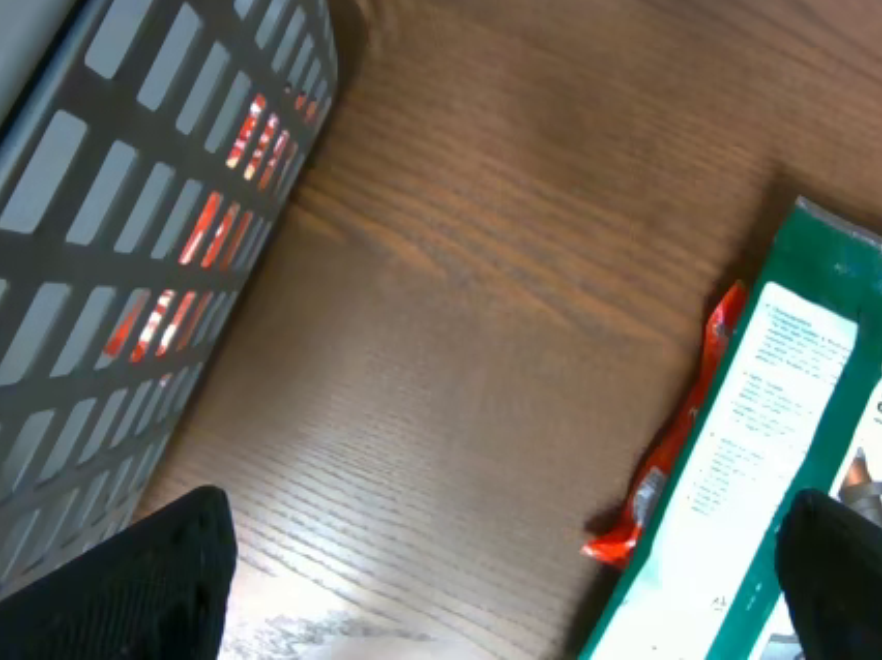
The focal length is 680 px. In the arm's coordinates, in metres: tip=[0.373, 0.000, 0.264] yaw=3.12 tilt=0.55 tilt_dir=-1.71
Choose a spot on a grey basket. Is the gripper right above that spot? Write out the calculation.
Grey basket: at (38, 286)
Where the gripper would land: (462, 392)
Gap right in the image: about -0.097 m
Gap up in the image: about 0.038 m
Image right, in the arm's axes = (cos(yaw), sin(yaw)) = (cos(3.12), sin(3.12)) = (-1.000, 0.022)
Image up, in the arm's axes = (-sin(yaw), cos(yaw)) = (-0.022, -1.000)
Move = gap right * image right + gap up * image up = -0.097 * (-1.000, 0.022) + 0.038 * (-0.022, -1.000) = (0.096, -0.040) m
New position = tip + move = (0.373, 0.000) + (0.096, -0.040) = (0.469, -0.040) m
Distance to move = sqrt(0.096^2 + (-0.040)^2) = 0.104 m
Lined up (within 0.02 m)? 0.104 >= 0.02, so no
